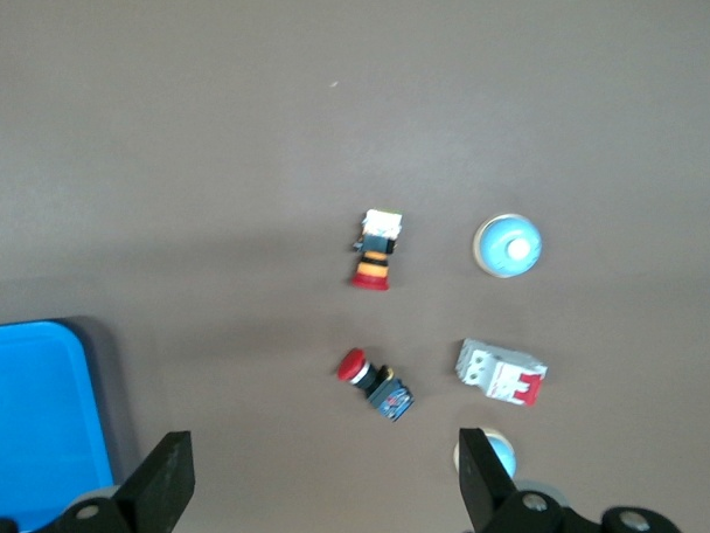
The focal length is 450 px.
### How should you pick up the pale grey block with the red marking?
Grip it gently across opposite sides.

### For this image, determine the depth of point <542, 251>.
approx. 47.5 cm

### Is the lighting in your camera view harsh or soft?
The lighting is fairly soft, with only diffuse shadows on the surface.

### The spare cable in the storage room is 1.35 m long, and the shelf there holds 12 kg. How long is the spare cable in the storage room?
The spare cable is 1.35 m long.

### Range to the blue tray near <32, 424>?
approx. 47.9 cm

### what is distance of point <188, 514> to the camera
approx. 50.5 cm

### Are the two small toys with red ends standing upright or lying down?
They are both lying down on the grey surface.

